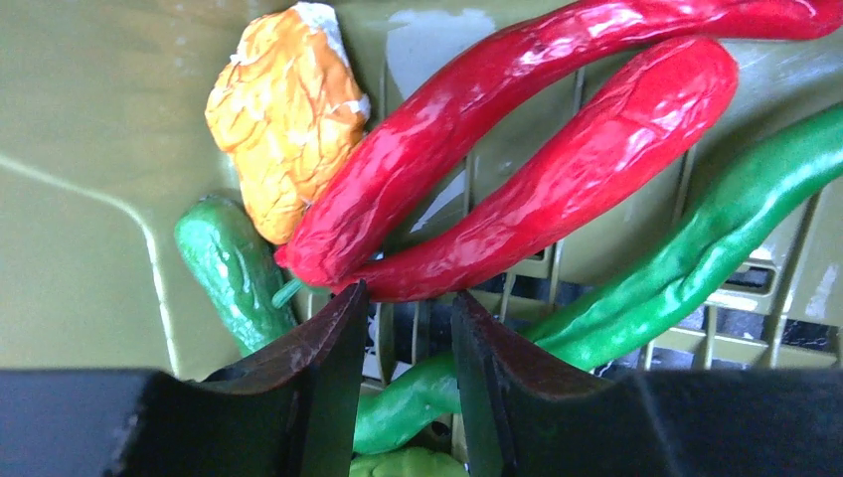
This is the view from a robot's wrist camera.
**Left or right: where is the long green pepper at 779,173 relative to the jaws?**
right

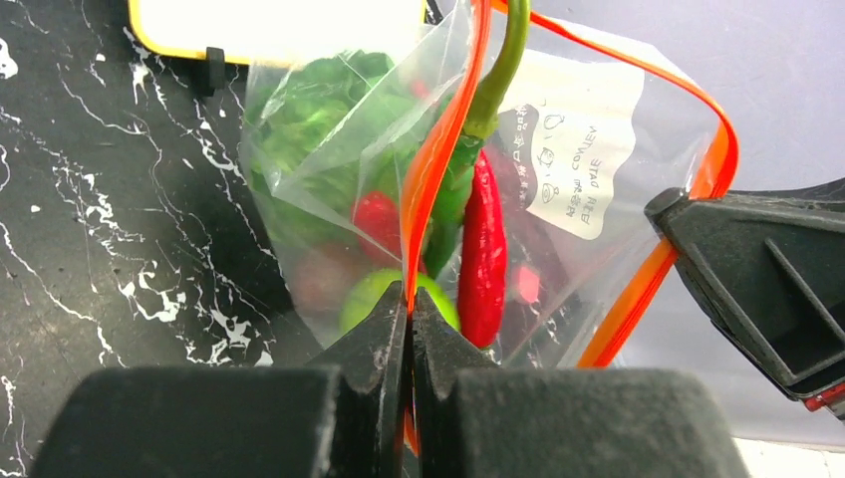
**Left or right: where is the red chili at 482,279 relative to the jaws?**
right

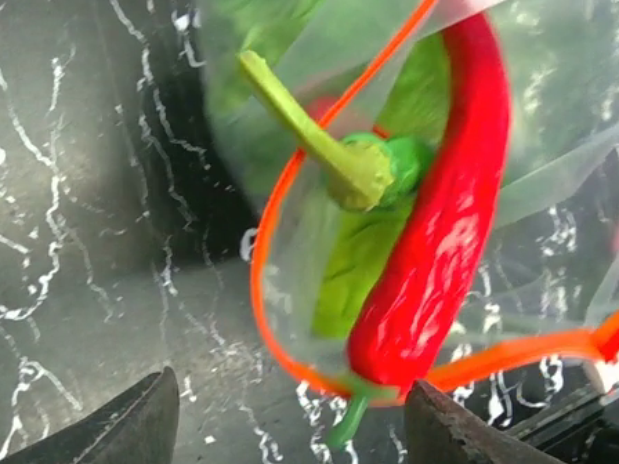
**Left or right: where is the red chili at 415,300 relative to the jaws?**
right

